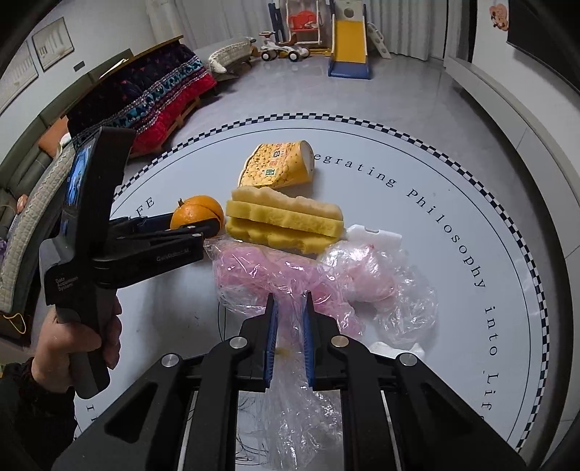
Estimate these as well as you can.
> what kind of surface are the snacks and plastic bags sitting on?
a round table with a checkered edge
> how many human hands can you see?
there is one human hand in view.
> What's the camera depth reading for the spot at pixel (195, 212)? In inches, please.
8.5 in
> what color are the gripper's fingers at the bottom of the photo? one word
black
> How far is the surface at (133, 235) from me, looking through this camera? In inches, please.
5.6 in
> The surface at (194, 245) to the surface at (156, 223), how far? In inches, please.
3.9 in
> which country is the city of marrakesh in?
marrakesh is in morocco.
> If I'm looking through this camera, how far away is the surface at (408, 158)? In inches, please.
11.0 in
